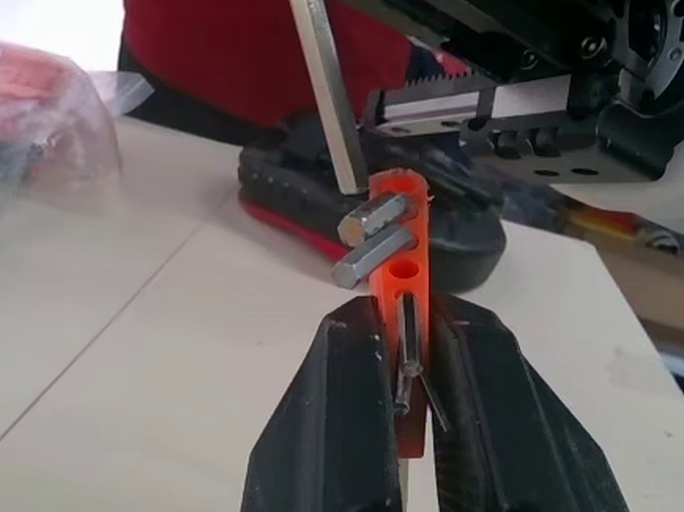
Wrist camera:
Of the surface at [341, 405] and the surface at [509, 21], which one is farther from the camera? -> The surface at [509, 21].
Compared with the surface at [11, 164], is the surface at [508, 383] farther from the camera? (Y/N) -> N.
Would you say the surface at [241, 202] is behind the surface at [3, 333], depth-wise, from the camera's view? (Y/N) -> Y.
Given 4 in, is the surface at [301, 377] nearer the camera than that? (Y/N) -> Y.
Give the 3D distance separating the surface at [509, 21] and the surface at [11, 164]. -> 17.2 in.
